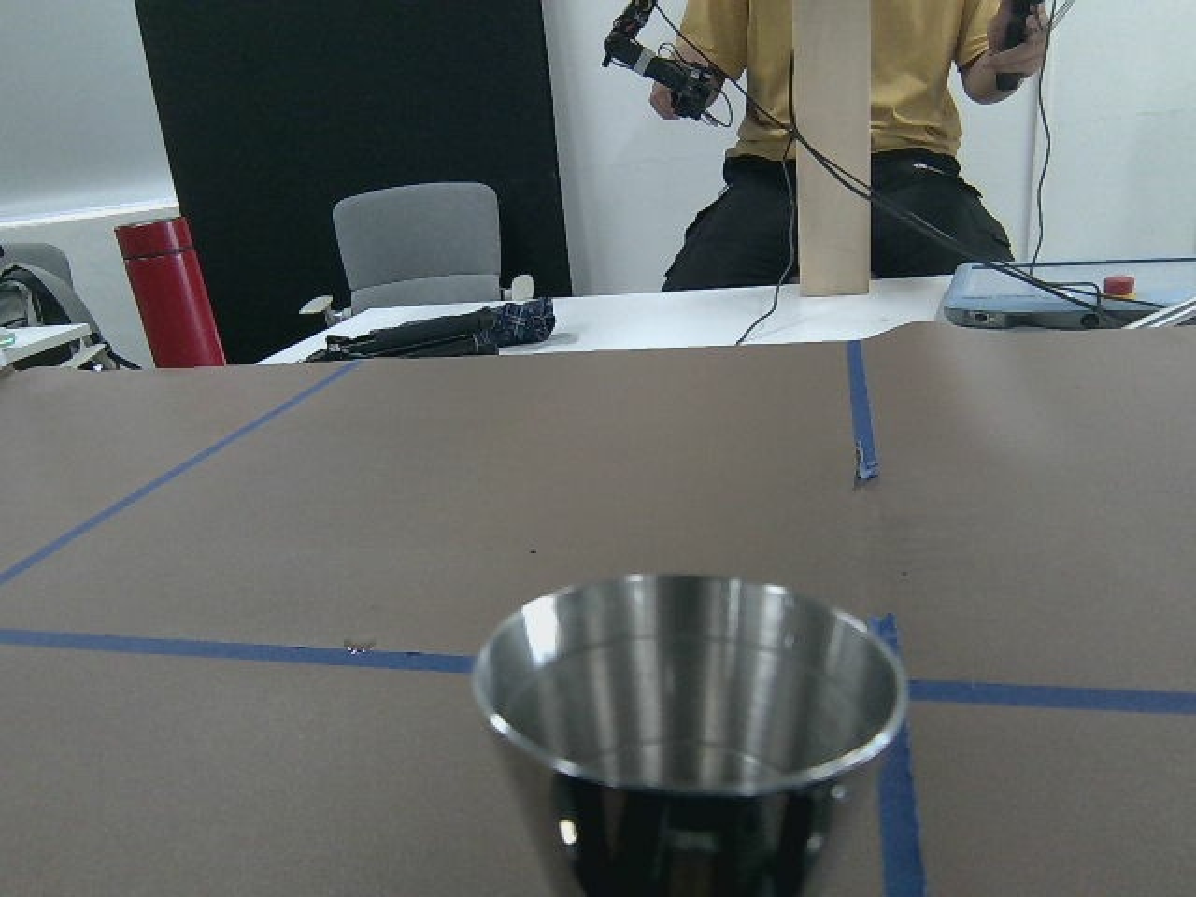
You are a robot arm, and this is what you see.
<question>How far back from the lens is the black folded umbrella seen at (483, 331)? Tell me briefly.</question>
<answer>105.0 cm, roughly.</answer>
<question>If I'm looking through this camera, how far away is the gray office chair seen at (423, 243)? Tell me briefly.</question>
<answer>Roughly 232.8 cm from the viewpoint.</answer>
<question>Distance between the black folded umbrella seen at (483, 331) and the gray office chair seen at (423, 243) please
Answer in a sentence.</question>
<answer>I'd say 138.4 cm.</answer>
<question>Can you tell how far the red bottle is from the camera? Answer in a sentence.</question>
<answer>The red bottle sits about 81.7 cm away.</answer>
